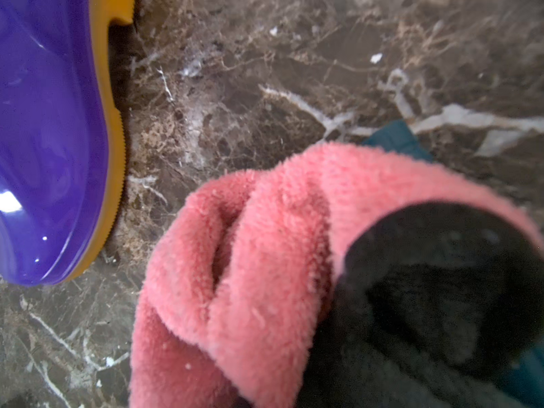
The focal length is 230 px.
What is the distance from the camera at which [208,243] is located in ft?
0.264

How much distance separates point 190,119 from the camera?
142 millimetres

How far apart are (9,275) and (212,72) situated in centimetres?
17.3

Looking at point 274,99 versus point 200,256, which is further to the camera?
point 274,99

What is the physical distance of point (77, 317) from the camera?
192mm

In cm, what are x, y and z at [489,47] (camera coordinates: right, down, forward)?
(8.0, -5.4, 8.1)

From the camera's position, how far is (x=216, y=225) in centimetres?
8.4

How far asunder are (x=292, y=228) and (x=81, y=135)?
0.142 m

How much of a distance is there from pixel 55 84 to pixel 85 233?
0.261 feet

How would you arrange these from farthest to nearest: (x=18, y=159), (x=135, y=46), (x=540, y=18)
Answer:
1. (x=135, y=46)
2. (x=18, y=159)
3. (x=540, y=18)

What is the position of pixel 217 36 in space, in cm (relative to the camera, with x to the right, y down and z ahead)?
(-3.1, -9.1, 13.4)

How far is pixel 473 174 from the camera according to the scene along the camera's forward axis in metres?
0.083

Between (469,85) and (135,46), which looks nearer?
(469,85)

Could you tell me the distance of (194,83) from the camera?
0.461 feet

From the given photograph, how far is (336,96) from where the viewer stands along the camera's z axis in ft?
0.342

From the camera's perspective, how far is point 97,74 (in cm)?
14.3

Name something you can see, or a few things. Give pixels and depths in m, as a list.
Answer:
- purple boot (32, 141): 0.123 m

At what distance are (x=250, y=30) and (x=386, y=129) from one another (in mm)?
90
